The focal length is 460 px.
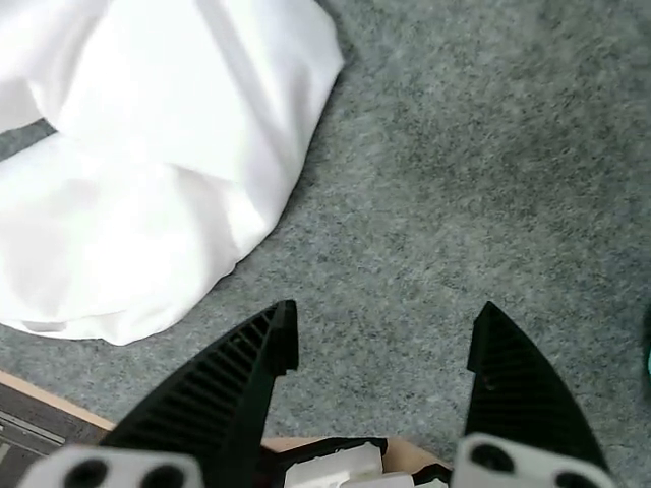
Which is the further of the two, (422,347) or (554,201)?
(422,347)

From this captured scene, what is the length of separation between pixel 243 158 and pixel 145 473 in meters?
0.12

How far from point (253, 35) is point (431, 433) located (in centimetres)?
23.1

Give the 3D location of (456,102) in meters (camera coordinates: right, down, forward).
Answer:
(0.055, -0.052, 0.177)

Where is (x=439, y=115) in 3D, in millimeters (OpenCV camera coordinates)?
(49, -48, 179)

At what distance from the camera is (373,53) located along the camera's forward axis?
0.17 meters

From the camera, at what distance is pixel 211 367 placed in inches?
4.02

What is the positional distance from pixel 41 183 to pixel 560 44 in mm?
206

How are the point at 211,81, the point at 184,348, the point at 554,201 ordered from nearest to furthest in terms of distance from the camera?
1. the point at 211,81
2. the point at 554,201
3. the point at 184,348

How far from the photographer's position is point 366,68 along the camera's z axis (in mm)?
170

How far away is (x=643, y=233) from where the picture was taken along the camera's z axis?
20.6 cm

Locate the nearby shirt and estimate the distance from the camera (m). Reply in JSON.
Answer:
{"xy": [153, 153], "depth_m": 0.178}

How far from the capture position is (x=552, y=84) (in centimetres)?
17.4

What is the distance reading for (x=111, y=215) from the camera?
192mm

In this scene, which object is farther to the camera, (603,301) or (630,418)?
(630,418)

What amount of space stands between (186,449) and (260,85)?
12.6cm

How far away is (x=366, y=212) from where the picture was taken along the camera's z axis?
19.8 cm

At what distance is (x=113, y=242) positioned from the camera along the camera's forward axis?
19.7cm
